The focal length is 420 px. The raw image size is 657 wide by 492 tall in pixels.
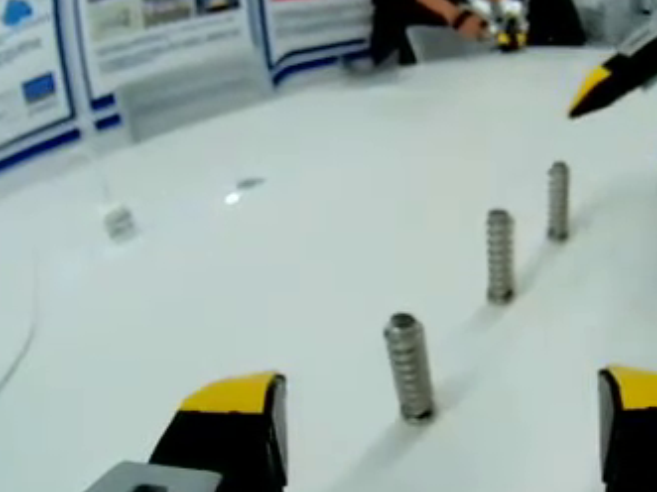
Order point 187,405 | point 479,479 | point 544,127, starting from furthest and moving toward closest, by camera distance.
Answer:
point 544,127 → point 479,479 → point 187,405

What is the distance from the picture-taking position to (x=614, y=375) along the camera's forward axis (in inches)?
3.43

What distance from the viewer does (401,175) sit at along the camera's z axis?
0.437 m

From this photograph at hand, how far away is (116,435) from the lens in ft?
0.651

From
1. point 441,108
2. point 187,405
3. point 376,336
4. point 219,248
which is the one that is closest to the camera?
point 187,405

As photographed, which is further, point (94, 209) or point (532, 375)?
point (94, 209)

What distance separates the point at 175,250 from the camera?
38.0cm

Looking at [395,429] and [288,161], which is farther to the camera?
[288,161]

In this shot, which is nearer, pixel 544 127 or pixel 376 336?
pixel 376 336

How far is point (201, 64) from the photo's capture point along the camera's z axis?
1013 mm

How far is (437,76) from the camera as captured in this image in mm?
1013

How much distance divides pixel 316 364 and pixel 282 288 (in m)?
0.083

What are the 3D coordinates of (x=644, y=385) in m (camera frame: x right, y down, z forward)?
(0.074, 0.039, 0.079)

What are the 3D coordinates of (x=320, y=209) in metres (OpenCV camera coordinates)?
(-0.008, -0.035, 0.402)

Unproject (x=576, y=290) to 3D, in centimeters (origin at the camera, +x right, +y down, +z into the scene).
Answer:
(14.6, 3.2, 22.1)

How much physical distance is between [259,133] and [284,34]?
1748 mm

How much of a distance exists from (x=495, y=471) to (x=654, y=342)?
110 millimetres

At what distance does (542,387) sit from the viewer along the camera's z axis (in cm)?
17.3

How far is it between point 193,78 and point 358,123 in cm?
57.1

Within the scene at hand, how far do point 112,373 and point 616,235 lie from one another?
1.193 ft

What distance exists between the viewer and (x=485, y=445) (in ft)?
0.515

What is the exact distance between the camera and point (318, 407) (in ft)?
0.655

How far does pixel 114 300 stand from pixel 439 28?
4.834 feet
